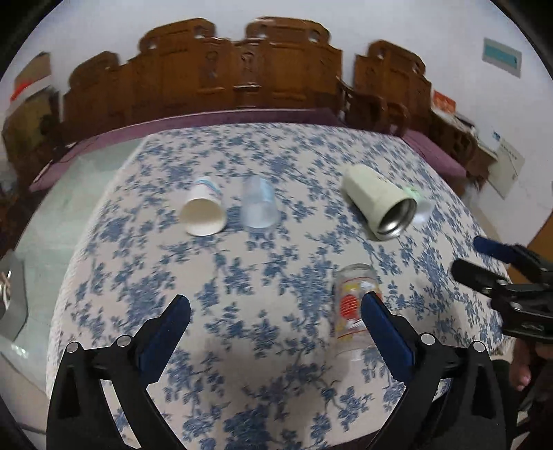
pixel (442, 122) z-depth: 103.3 centimetres
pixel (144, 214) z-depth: 34.3 centimetres
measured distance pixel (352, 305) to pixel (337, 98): 134.8 centimetres
